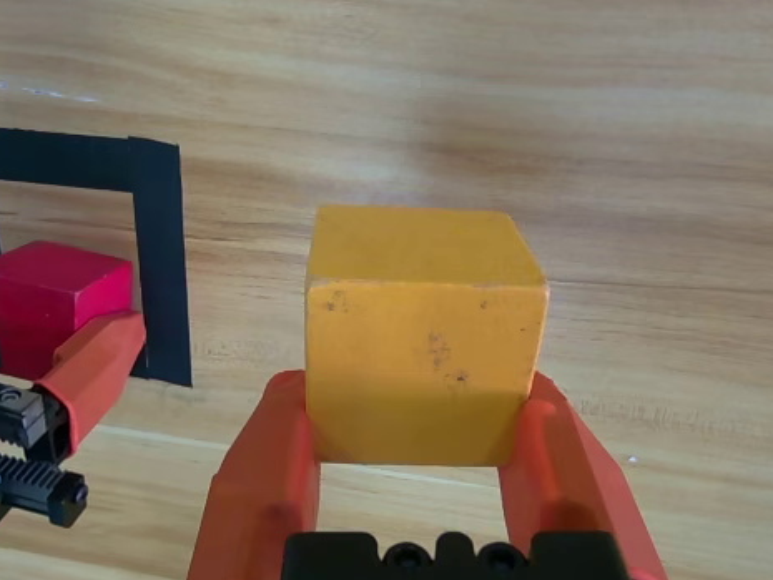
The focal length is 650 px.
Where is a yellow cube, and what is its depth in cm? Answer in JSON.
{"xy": [426, 299], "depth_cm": 11.6}
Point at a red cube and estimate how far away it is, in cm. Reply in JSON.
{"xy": [35, 294], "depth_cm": 22.1}
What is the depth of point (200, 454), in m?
0.300
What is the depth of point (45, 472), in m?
0.196
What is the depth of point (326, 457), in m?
0.134
